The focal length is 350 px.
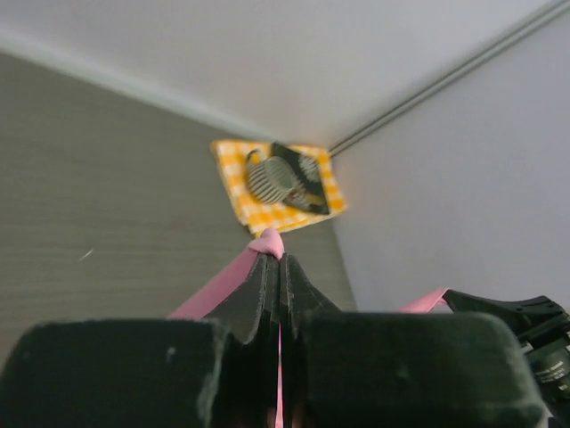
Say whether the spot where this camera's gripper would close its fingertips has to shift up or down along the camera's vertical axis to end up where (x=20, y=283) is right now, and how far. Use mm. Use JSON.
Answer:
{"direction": "down", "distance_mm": 66}

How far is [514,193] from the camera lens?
0.770 metres

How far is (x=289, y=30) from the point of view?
0.666 meters

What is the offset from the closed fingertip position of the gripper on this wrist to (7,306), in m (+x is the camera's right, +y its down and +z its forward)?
(-0.326, 0.089, 0.260)

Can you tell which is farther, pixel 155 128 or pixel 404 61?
pixel 404 61

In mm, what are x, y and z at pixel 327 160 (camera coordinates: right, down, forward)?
(130, -173, 1104)

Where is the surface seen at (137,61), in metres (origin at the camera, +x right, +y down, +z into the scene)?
(-0.277, -0.288, 0.649)

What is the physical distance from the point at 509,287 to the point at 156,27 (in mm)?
872

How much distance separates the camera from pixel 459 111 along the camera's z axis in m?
0.869

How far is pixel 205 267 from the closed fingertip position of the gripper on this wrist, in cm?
51.4

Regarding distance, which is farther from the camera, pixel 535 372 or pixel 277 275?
pixel 535 372

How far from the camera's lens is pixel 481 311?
1.390ft

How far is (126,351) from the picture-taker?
3.2cm

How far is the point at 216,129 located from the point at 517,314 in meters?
0.680

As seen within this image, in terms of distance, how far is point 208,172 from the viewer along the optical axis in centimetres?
74.5

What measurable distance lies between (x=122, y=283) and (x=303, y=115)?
0.619 m

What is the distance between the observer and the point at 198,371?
1.22 inches

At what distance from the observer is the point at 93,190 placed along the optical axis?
21.37 inches

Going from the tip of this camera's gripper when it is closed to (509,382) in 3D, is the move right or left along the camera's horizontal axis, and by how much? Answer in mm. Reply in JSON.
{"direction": "right", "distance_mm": 23}

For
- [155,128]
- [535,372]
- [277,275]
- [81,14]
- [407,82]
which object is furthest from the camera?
[407,82]

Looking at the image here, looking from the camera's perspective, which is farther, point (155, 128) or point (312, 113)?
point (312, 113)

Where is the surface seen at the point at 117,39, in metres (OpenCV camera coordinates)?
(-0.291, -0.304, 0.597)

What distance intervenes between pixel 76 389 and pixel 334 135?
1.071 m

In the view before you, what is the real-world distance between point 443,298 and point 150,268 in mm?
434

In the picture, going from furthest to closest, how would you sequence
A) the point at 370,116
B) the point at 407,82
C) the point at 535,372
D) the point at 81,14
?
the point at 370,116 > the point at 407,82 > the point at 81,14 > the point at 535,372

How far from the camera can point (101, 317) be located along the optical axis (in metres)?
0.478

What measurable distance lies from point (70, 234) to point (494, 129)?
886 mm
